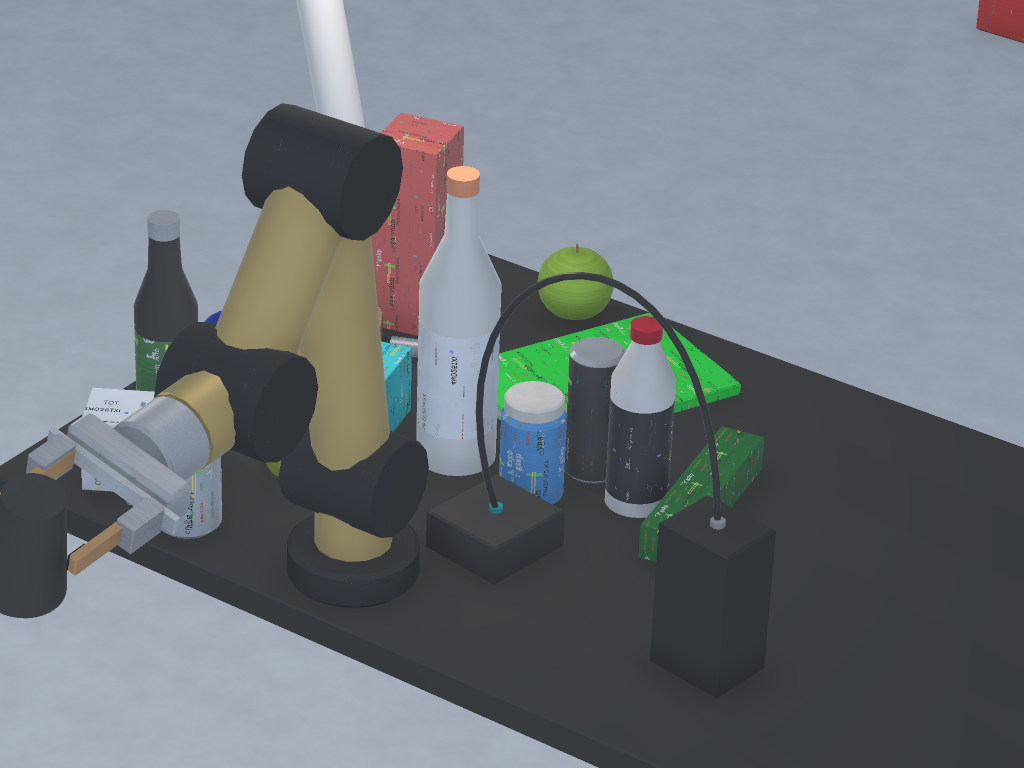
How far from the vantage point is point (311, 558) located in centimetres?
297.1

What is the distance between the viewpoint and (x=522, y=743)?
380.9cm

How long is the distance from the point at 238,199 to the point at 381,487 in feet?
6.760

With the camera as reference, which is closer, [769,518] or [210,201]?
[769,518]

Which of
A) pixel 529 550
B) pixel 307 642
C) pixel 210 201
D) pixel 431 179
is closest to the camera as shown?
pixel 529 550

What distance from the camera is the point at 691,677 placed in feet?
9.447

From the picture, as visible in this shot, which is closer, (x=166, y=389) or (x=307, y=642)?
(x=166, y=389)

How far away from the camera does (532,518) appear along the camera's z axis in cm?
302.6

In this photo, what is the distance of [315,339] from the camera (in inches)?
111.50

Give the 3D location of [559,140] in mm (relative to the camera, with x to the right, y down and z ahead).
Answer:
(73, -372, 5114)

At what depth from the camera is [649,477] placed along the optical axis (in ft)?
10.126

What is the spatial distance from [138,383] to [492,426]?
338mm

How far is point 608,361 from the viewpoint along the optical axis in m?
3.088

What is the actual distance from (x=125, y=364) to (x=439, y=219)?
1273 mm

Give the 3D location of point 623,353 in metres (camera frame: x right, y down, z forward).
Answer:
(0.103, -0.028, 3.103)

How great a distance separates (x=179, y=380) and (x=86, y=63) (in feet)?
8.805

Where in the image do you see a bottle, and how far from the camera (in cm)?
(640,423), 305.5 cm

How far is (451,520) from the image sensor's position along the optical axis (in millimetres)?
3019
